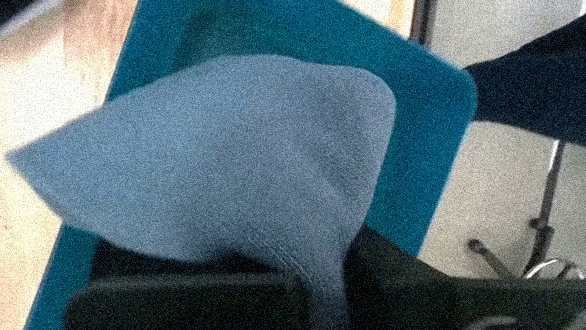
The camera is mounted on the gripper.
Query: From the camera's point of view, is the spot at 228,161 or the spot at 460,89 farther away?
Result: That's the spot at 460,89.
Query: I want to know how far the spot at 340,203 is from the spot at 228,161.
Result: It's about 3.1 cm.
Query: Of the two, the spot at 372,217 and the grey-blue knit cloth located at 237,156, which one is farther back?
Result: It's the spot at 372,217.
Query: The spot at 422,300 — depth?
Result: Roughly 4.3 cm.
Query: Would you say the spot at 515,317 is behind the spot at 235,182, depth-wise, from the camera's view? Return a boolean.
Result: false
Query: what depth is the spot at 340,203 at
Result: I'd estimate 7.9 cm.
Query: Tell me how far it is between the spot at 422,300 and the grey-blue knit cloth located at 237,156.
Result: Approximately 5.6 cm.
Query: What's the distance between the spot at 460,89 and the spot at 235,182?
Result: I'd say 16.7 cm.
